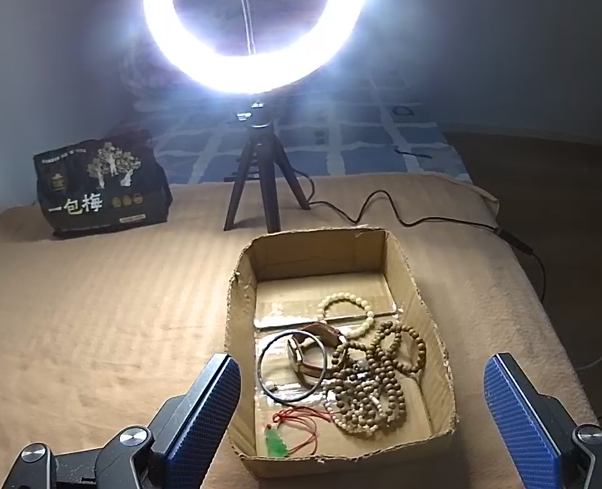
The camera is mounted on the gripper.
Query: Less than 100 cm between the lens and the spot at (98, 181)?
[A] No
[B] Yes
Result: B
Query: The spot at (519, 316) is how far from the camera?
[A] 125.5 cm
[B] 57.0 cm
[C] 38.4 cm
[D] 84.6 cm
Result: C
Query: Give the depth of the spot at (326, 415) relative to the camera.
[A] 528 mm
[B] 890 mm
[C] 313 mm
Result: C
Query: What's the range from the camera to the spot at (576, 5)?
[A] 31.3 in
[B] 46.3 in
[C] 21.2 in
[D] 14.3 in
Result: B
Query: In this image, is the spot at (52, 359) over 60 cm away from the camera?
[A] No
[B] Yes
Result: A
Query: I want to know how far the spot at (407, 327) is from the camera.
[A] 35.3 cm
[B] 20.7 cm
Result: A
